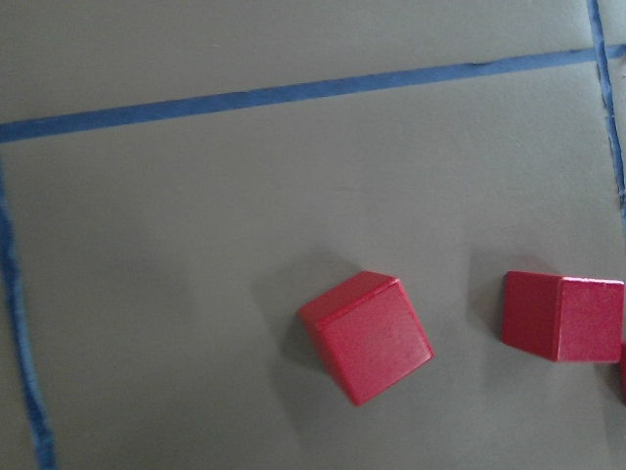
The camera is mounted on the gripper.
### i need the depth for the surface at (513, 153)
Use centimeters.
About 31.5 centimeters from the camera.

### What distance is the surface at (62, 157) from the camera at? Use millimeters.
It's about 245 millimeters away.

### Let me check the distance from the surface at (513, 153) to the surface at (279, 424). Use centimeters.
Best guess: 23.7 centimeters.

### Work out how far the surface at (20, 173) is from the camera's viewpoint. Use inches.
Roughly 9.4 inches from the viewpoint.

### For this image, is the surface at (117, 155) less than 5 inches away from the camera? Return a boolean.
False

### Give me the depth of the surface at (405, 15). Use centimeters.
Approximately 29.5 centimeters.

